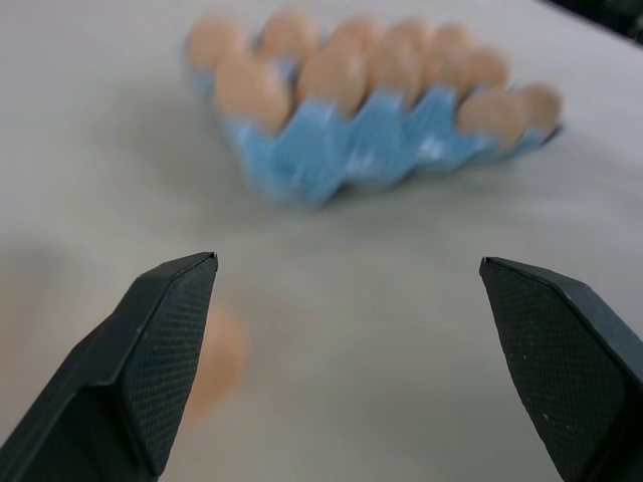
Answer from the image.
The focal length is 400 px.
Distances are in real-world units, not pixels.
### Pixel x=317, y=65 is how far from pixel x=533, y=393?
19 centimetres

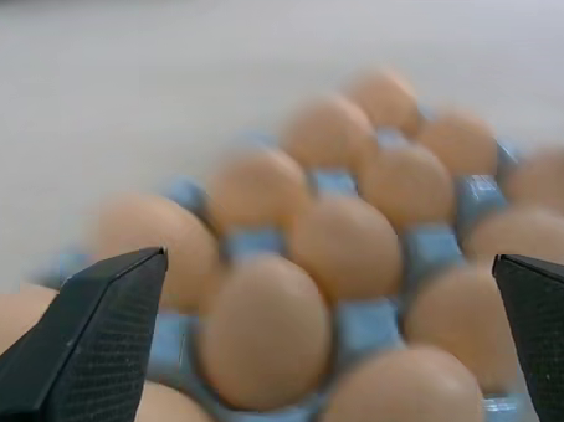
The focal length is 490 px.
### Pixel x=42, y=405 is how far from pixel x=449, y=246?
17 centimetres

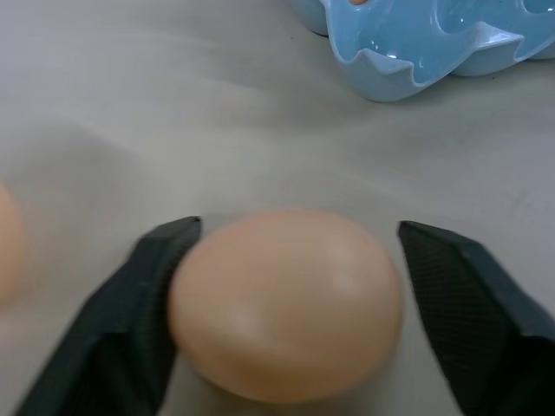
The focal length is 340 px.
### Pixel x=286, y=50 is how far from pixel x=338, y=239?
11 centimetres

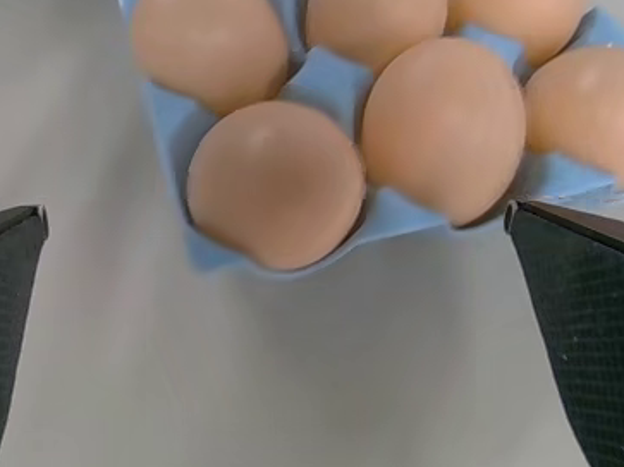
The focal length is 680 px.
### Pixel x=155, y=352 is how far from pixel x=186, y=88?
5 centimetres

